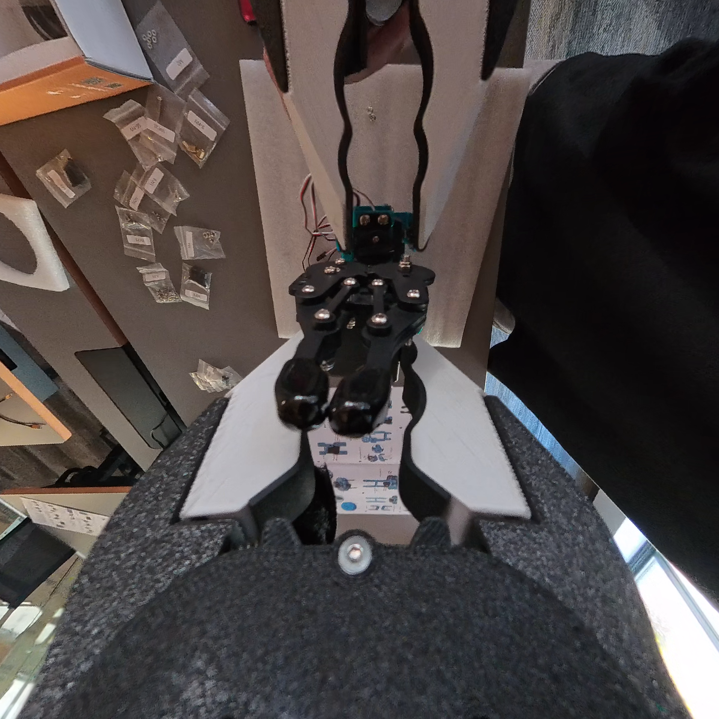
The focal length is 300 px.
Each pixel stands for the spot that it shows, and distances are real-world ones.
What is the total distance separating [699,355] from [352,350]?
247mm

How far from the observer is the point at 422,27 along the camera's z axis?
4.21 inches

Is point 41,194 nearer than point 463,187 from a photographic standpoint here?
No

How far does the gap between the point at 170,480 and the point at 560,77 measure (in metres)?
0.55

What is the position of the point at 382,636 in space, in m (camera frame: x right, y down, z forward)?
(0.003, 0.039, 0.043)

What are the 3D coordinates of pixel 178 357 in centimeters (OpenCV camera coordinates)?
(-30.8, -0.3, 51.2)

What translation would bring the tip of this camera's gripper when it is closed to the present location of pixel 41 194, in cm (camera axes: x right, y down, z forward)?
(-39.7, -19.2, 22.4)

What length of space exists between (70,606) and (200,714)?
30 mm

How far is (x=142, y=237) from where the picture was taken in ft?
1.31

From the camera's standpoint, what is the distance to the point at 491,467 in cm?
7.1

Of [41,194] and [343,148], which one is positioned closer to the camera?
[343,148]

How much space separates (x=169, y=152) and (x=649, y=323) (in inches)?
19.53

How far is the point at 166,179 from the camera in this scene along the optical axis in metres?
0.36

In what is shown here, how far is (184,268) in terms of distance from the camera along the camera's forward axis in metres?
0.42

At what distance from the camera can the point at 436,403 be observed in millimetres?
90

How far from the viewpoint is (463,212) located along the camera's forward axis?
1.175 feet

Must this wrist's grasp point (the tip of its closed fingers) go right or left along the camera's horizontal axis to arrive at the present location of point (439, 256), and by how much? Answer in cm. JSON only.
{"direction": "right", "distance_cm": 10.3}

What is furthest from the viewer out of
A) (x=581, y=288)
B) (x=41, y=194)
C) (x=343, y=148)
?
(x=41, y=194)

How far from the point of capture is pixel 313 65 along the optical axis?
0.11m

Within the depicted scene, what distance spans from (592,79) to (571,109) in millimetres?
47

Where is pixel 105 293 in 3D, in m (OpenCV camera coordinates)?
(-0.379, -0.099, 0.450)

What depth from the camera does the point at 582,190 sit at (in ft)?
0.98

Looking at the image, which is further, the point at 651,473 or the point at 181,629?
the point at 651,473

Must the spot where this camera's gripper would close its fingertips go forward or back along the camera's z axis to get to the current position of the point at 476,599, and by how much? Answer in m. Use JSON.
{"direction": "back", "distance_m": 0.106}

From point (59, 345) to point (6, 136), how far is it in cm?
30.7

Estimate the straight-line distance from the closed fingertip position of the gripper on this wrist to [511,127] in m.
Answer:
0.32

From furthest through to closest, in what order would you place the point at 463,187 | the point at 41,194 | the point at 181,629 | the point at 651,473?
the point at 41,194, the point at 463,187, the point at 651,473, the point at 181,629
